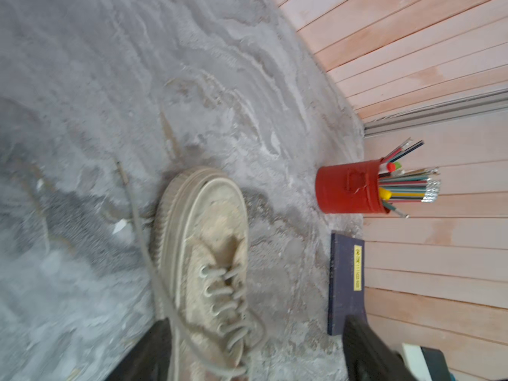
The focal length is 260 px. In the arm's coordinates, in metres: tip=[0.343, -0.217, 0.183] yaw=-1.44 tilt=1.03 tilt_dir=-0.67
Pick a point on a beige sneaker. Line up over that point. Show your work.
Beige sneaker: pixel (200, 241)
Spot straight below the gripper: (94, 276)
Gap right in the picture ~ 0.064 m
Gap up in the picture ~ 0.025 m
Picture right, in the arm's axes = (cos(yaw), sin(yaw)) = (cos(-1.44), sin(-1.44)) = (0.130, -0.991)
Picture up, in the arm's axes = (-sin(yaw), cos(yaw)) = (0.991, 0.130)
Move = gap right * picture right + gap up * picture up = 0.064 * (0.130, -0.991) + 0.025 * (0.991, 0.130) = (0.033, -0.060) m
Goal = tip + move = (0.343, -0.217) + (0.033, -0.060) = (0.376, -0.277) m
Length of the move = sqrt(0.033**2 + (-0.060)**2) = 0.068 m
Lined up before moving (within 0.02 m)? 0.068 >= 0.02, so no
